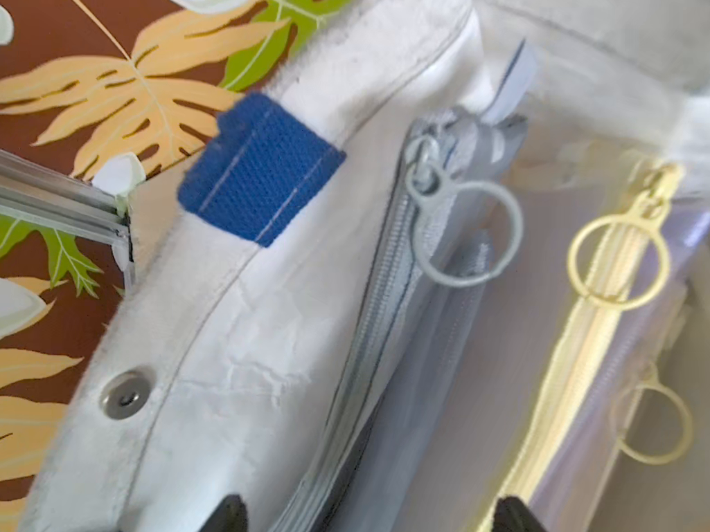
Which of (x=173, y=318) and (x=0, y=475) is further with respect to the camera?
(x=0, y=475)

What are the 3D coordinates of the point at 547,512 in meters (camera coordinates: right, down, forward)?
(0.059, 0.070, 0.141)

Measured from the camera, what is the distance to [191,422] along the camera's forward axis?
174 millimetres

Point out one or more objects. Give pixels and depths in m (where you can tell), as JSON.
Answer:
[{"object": "grey-zipped pouch", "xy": [381, 313]}, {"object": "yellow-zipped pouch", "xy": [571, 355], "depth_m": 0.128}]

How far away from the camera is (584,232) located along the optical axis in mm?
126

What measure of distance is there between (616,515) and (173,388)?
0.501 feet

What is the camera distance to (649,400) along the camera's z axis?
152 mm

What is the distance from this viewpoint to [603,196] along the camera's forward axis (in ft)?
0.42

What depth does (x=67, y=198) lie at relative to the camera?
1.554ft

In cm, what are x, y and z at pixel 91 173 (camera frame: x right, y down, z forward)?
(-26.5, -8.8, 47.8)

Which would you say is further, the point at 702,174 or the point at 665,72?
the point at 702,174

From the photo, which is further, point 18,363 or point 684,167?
point 18,363

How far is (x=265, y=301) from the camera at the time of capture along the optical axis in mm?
172

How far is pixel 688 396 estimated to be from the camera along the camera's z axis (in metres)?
0.14

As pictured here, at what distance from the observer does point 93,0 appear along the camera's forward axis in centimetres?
32.1

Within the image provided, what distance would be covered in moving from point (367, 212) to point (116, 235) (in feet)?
1.47

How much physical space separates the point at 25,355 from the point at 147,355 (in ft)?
1.15

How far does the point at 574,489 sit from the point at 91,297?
1.607 feet
